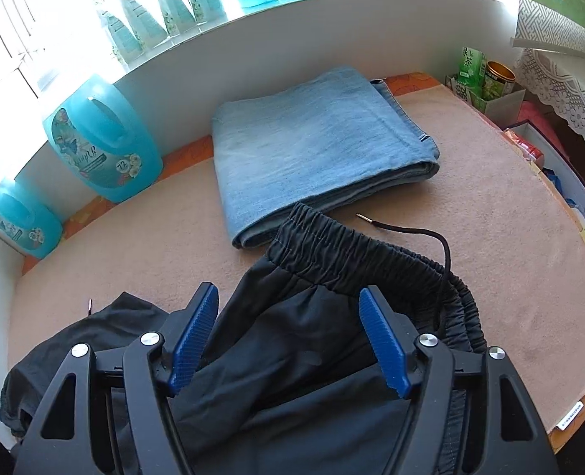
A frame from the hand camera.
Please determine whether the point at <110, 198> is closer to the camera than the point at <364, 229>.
No.
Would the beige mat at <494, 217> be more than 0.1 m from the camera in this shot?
Yes.
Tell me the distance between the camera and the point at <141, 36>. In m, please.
Approx. 0.318 m.
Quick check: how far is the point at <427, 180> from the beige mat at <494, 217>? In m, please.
Approx. 0.103 m.
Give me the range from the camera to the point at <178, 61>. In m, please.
Approx. 0.283 m.
